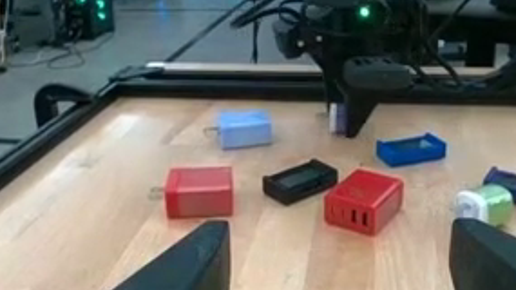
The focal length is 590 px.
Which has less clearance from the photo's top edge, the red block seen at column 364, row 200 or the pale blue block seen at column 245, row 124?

the pale blue block

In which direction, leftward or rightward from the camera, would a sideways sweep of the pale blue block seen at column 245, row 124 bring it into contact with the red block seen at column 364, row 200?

rightward

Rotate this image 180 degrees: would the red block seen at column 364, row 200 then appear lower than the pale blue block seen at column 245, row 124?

no

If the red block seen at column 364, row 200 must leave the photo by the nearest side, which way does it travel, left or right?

right

